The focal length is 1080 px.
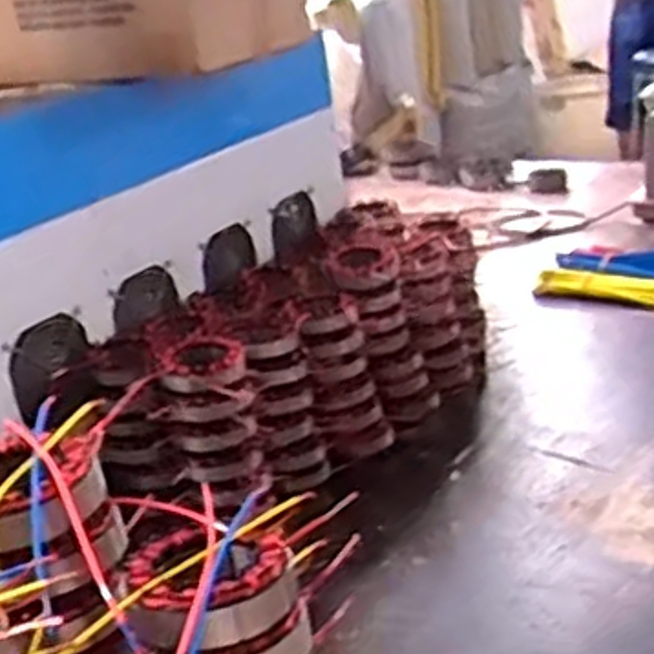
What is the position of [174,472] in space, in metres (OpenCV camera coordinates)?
(-0.154, 0.147, 1.084)

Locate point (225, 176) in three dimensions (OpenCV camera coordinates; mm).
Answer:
(-124, -182, 1348)

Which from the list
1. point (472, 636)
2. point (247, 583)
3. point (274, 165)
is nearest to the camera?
point (247, 583)

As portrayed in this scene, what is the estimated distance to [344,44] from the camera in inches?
105.76

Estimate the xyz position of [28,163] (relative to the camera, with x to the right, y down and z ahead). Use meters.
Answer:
(-0.293, -0.158, 1.088)

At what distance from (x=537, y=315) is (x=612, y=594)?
0.694 meters

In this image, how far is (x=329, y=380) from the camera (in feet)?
3.824

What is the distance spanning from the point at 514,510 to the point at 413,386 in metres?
0.233

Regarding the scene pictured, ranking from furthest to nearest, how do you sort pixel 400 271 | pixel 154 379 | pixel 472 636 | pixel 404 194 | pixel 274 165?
pixel 404 194
pixel 274 165
pixel 400 271
pixel 154 379
pixel 472 636

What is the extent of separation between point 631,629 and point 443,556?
20.8 cm

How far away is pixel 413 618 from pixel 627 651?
0.182m

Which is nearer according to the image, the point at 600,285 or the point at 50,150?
the point at 50,150

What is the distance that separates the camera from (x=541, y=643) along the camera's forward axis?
2.797 ft

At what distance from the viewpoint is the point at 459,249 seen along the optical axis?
1.340 metres

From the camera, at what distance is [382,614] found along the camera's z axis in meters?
0.943

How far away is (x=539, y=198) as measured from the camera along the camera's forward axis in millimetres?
2036

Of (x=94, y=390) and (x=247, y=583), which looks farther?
(x=94, y=390)

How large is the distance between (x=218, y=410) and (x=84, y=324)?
0.655ft

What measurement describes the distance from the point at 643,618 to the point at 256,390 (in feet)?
1.431

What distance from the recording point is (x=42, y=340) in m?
1.097

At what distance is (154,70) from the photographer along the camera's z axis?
1151 millimetres

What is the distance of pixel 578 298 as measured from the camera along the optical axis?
154.4cm

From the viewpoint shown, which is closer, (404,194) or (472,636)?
(472,636)
